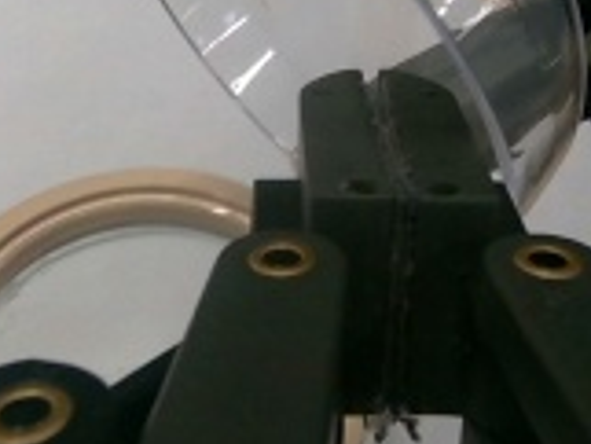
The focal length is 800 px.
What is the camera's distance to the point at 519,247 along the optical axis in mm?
78

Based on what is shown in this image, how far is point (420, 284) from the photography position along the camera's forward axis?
86 millimetres

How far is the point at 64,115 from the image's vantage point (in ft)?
0.968

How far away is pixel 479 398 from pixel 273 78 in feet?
0.368

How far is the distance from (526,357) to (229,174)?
0.224m

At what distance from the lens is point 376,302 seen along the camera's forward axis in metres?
0.087

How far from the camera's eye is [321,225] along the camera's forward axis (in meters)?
0.085

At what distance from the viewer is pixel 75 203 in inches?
6.08

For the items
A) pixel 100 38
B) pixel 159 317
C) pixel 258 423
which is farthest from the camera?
pixel 100 38

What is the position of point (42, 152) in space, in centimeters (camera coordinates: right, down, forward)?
(-9.0, -2.5, 28.4)

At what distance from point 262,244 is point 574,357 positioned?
32 millimetres

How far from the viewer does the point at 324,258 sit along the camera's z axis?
0.256ft

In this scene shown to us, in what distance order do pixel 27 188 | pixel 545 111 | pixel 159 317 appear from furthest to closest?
pixel 27 188 > pixel 159 317 > pixel 545 111

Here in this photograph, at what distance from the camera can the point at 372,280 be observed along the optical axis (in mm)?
86

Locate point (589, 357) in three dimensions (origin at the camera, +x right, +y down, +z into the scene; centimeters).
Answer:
(2.3, 1.1, 6.2)

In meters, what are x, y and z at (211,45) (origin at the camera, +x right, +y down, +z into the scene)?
(-0.019, -0.040, 0.180)

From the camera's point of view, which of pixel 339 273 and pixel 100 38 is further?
pixel 100 38

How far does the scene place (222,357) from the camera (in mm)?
64

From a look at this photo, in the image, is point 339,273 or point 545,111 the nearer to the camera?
point 339,273

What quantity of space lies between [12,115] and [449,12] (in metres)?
0.233

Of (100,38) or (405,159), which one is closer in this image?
(405,159)

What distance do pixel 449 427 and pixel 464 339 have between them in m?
0.158
